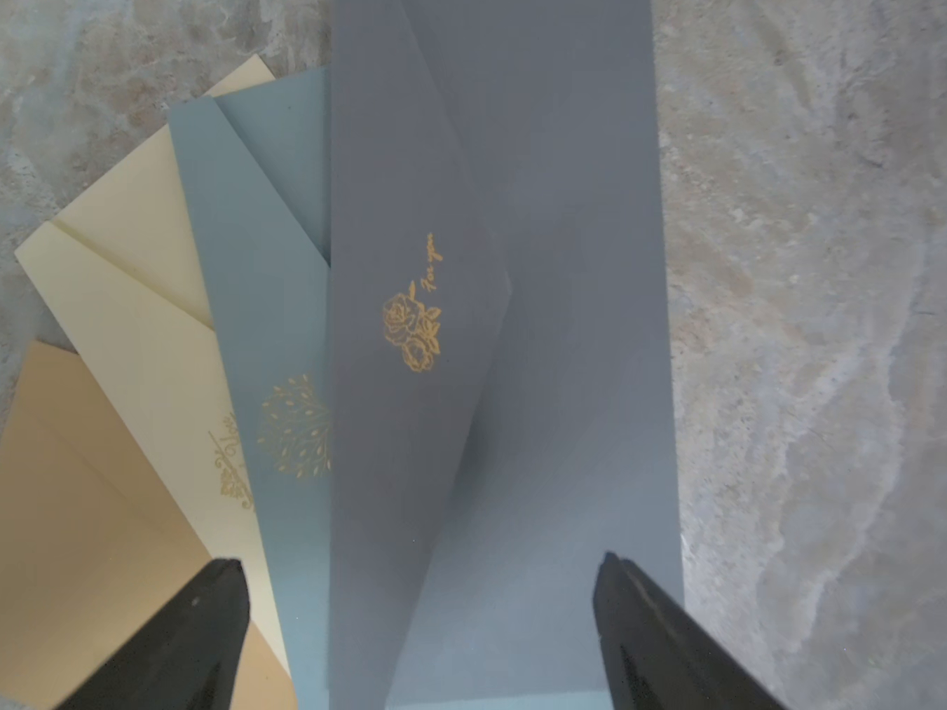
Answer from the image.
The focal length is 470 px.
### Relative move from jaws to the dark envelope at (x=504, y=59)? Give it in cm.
Right 2.7 cm, up 8.7 cm, forward 11.3 cm

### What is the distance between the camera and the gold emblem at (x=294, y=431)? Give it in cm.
About 15.1 cm

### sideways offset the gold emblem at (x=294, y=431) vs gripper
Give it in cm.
Left 4.1 cm

